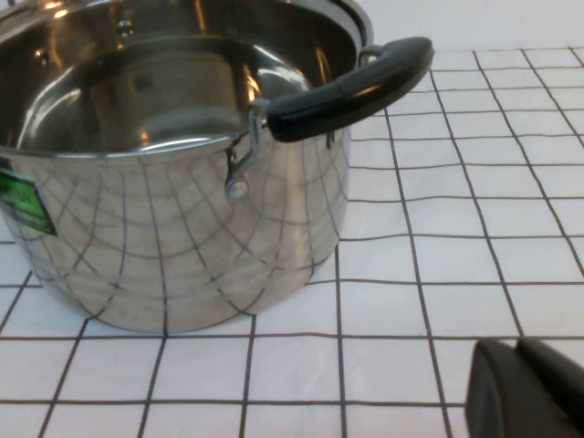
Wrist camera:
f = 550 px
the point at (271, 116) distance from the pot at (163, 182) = 7.2 cm.
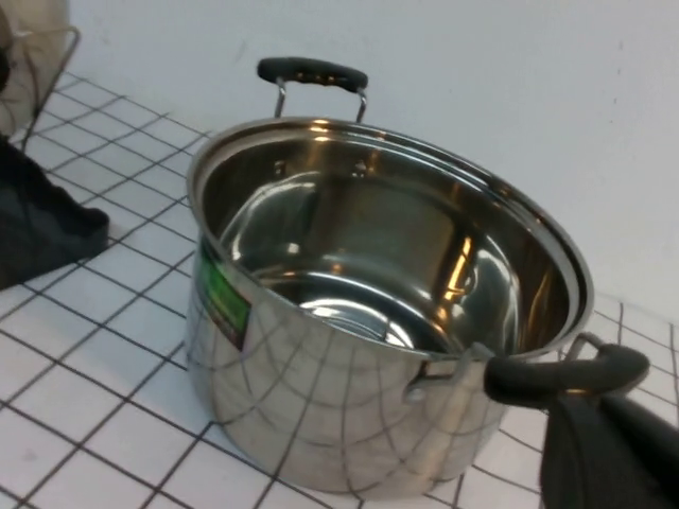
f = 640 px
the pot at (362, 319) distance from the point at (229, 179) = 16.1 cm.
